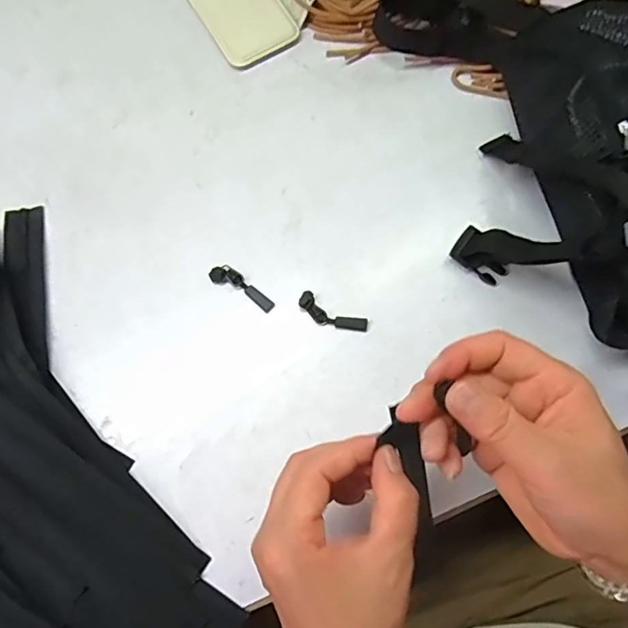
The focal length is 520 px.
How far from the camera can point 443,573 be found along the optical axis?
1.447 feet

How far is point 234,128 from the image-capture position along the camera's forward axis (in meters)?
0.44

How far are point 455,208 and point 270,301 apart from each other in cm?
16.5

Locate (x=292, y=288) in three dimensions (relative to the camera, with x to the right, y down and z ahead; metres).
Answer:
(-0.017, -0.019, 0.399)

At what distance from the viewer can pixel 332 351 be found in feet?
1.27

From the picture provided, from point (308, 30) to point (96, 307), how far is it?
0.30m

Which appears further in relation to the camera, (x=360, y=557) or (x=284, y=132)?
(x=284, y=132)

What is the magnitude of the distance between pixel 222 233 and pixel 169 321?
0.08 meters

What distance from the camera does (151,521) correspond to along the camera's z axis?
1.119 feet

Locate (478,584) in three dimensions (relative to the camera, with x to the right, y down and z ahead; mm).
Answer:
(137, 226, 434)

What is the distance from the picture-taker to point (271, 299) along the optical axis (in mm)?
396

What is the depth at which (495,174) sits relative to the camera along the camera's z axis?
0.43m

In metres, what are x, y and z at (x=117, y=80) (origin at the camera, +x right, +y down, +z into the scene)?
(-0.169, -0.200, 0.451)

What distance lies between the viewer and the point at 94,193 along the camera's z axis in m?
0.42

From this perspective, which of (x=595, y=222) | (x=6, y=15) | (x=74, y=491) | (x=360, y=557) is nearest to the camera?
(x=360, y=557)

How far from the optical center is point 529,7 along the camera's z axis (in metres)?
0.44

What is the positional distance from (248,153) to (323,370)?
7.45 inches

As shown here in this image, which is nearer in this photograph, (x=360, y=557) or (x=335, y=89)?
(x=360, y=557)

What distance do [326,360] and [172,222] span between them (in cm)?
16.4

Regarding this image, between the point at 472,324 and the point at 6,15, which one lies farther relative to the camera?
the point at 6,15

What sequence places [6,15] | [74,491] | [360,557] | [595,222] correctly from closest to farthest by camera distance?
[360,557]
[74,491]
[595,222]
[6,15]

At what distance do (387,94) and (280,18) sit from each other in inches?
4.58

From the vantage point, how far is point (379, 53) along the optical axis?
1.497 ft
